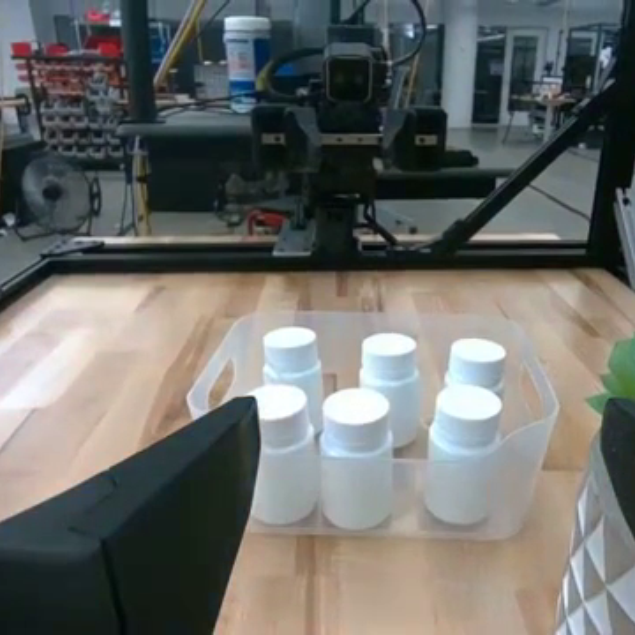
### Distance and direction, both horizontal and vertical, from the gripper's aim to the basket at (528, 463), in cm? Number only. Use signs: + is right and up.
(7.5, -13.7)

### what's the forward distance to the basket at (528, 463) from the fingertips along the tool axis
Measure in cm. Number only.
19.3

